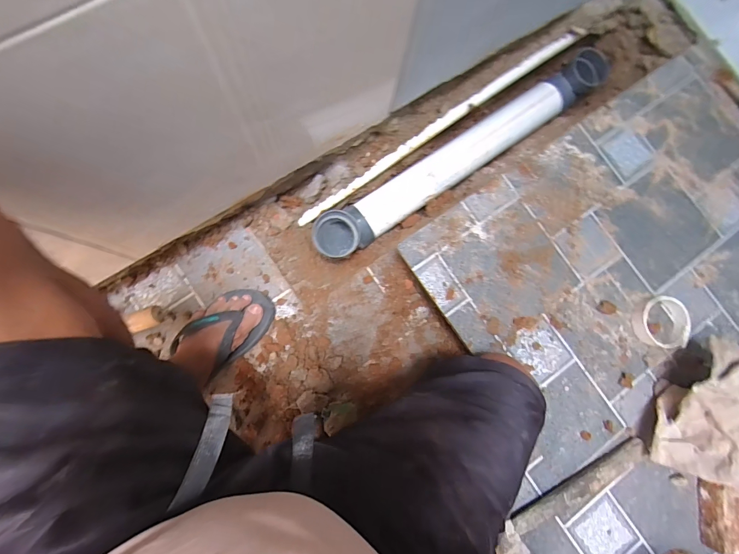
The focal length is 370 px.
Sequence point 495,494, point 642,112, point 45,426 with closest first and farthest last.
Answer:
point 45,426, point 495,494, point 642,112

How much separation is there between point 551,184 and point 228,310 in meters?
0.652

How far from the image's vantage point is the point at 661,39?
0.817 m

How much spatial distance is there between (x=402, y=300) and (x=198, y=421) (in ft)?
1.421

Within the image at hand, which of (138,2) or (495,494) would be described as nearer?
(138,2)

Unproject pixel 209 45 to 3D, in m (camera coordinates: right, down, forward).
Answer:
(-0.141, -0.205, 0.325)

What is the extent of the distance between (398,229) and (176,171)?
0.486m

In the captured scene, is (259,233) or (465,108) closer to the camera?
(259,233)

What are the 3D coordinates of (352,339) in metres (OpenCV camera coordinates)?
(-0.032, 0.121, 0.716)

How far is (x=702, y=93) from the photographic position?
0.765 metres

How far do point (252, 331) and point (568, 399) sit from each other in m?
0.571

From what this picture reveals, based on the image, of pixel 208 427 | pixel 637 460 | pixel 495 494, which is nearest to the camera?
pixel 208 427

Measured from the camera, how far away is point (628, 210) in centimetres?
72.5

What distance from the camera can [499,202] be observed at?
692mm

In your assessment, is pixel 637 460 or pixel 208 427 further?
pixel 637 460

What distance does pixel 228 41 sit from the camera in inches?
12.83

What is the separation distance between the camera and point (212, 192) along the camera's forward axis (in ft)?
1.832

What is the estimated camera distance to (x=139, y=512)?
0.299 m

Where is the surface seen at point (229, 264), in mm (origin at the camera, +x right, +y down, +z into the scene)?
(-269, -24, 709)

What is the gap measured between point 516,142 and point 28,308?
0.922m

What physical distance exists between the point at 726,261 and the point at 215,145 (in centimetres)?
94.0

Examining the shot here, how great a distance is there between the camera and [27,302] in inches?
9.64

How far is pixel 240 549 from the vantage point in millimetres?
244
